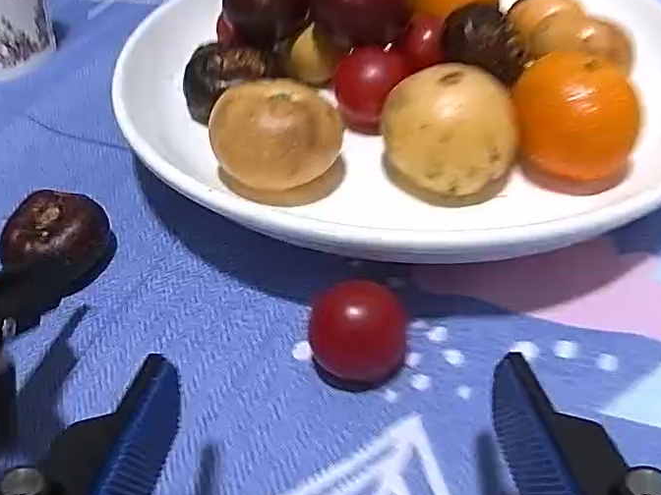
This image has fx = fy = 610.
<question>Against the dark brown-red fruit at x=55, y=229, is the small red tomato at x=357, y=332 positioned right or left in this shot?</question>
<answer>right</answer>
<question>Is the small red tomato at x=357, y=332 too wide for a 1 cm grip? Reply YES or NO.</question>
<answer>YES</answer>
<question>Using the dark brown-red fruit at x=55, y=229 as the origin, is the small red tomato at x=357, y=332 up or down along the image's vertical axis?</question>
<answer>down</answer>
